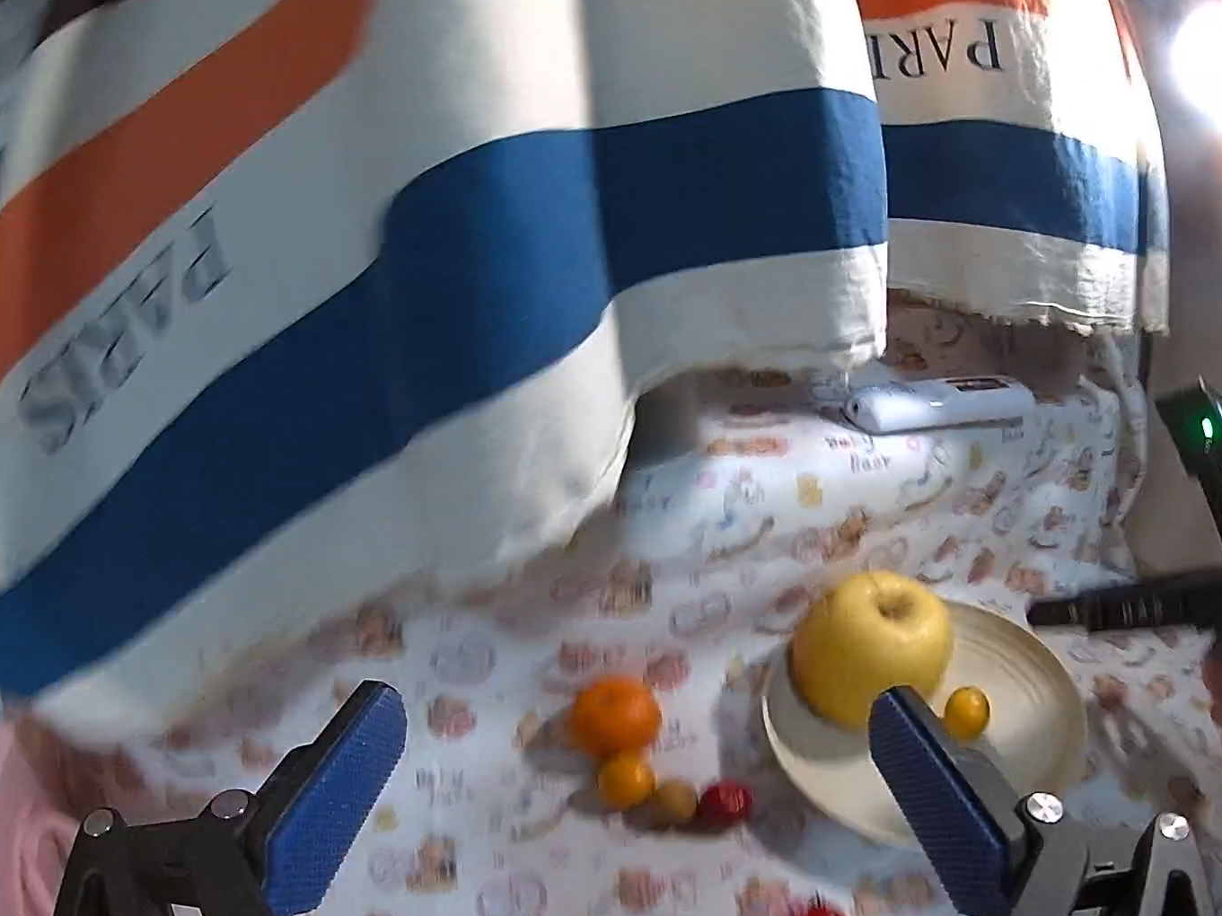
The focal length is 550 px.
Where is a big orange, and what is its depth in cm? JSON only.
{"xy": [613, 715], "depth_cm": 27.9}
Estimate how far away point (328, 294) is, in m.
0.16
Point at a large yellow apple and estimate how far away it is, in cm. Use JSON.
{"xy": [877, 630], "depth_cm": 25.2}
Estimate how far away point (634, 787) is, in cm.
25.4
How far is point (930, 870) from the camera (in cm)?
19.6
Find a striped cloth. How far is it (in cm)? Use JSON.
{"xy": [313, 249], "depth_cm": 15.1}
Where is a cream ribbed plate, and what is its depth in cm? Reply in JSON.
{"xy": [1037, 732], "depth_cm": 24.2}
